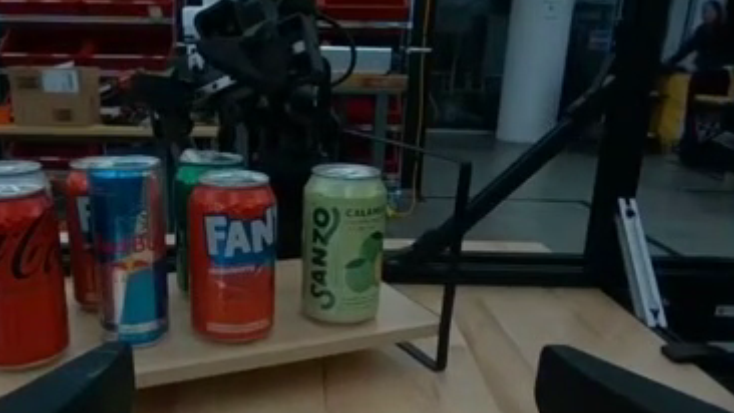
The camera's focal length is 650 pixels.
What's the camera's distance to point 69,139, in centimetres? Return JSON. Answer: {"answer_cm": 270.0}
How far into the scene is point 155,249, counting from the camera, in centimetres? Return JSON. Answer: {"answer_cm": 46.0}
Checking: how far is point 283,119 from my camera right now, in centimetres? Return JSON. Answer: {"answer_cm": 59.9}
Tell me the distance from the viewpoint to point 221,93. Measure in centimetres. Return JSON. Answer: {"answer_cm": 58.0}
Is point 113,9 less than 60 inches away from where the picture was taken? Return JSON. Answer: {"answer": false}
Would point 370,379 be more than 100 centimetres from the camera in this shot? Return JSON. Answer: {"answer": false}
